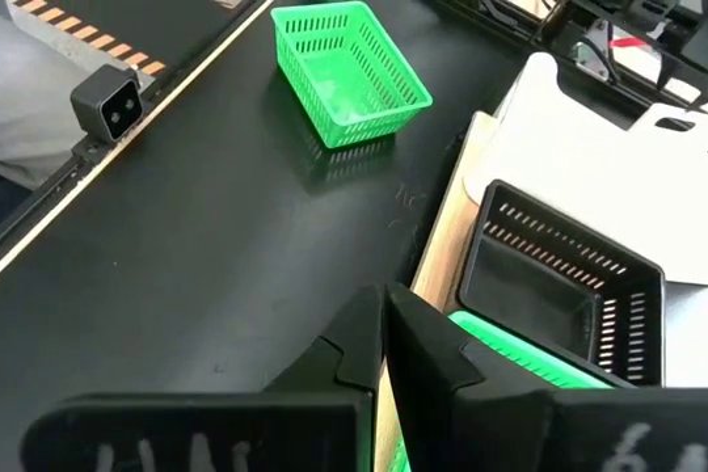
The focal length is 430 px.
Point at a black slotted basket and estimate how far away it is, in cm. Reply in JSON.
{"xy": [555, 282], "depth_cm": 38.5}
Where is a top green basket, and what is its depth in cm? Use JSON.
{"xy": [362, 93], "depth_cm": 48.9}
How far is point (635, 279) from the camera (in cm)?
35.3
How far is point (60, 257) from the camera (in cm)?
32.0
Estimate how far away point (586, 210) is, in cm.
38.4
